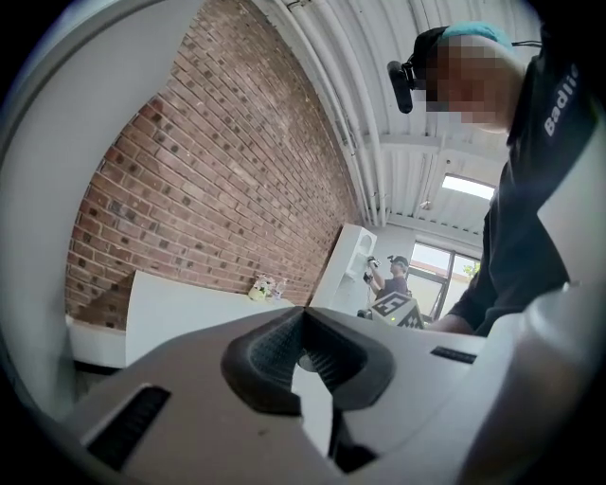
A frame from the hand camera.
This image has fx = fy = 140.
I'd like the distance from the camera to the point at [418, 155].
1.49 meters
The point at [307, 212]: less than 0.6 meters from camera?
no
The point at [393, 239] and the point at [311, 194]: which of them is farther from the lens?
the point at [393, 239]
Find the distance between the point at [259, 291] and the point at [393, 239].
3.01 meters
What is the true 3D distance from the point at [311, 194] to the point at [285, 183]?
0.35 meters
